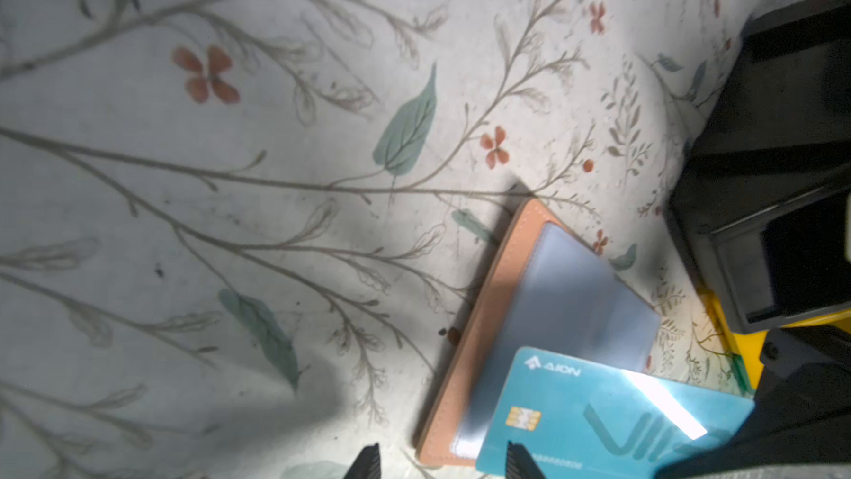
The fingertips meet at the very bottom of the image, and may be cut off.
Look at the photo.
Question: Is the teal credit card at x=604, y=422 on the gripper's line, within 0.04 m? (Y/N)
Answer: N

Question: Along the gripper's pointing direction, how far is the fingertip plane from the teal credit card at x=604, y=422? Use m. Tell me briefly.
Answer: 0.016 m forward.

